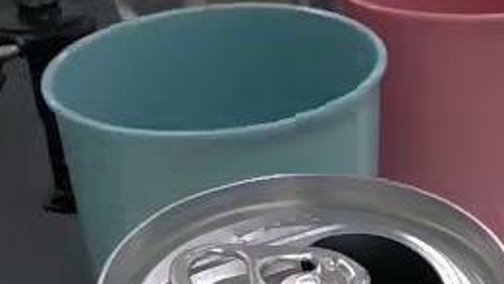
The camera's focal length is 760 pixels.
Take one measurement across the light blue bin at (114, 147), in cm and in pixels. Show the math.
Actual size ≈ 15.4 cm
Edge pixels: (69, 160), (383, 52)
Apparent size = sqrt((383 - 69)^2 + (160 - 52)^2) = 332 px
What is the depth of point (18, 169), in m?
2.52
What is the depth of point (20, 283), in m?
1.95
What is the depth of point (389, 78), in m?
0.44
